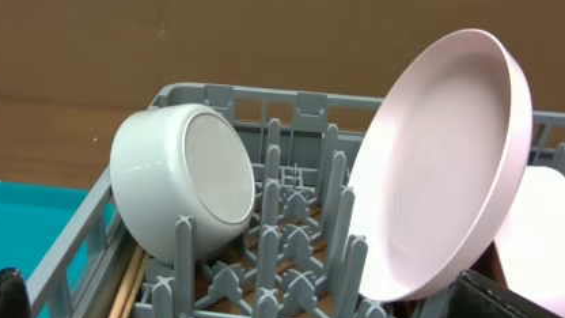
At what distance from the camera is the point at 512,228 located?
24.1 centimetres

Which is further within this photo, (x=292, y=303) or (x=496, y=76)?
(x=292, y=303)

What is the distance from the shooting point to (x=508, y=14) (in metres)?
0.558

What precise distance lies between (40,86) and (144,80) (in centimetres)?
15.7

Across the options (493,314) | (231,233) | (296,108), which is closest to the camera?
(493,314)

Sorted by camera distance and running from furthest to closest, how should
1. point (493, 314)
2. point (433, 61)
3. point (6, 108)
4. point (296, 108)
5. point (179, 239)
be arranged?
point (6, 108) → point (296, 108) → point (433, 61) → point (179, 239) → point (493, 314)

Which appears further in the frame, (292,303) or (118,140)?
(292,303)

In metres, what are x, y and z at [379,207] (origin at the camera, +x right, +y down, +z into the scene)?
(0.072, 0.036, 0.343)

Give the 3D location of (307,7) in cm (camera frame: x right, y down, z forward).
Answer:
(3.1, -19.1, 55.0)

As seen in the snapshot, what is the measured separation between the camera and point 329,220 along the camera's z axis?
0.392 metres

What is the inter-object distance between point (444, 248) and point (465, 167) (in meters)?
0.051

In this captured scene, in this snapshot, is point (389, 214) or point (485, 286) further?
point (389, 214)

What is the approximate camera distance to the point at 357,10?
0.552 metres

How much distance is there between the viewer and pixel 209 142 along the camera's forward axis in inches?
12.10

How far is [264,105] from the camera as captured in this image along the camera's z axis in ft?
1.453

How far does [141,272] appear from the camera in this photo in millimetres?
317

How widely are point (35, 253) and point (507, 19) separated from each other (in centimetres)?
58.0

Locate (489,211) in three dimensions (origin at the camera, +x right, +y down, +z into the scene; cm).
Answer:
(9.0, 2.3, 20.5)

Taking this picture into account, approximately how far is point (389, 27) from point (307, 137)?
20.6 centimetres

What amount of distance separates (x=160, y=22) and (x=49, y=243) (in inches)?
12.70

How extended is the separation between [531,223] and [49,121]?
1.786 feet

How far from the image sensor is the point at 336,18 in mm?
557

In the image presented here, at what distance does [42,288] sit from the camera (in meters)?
0.193
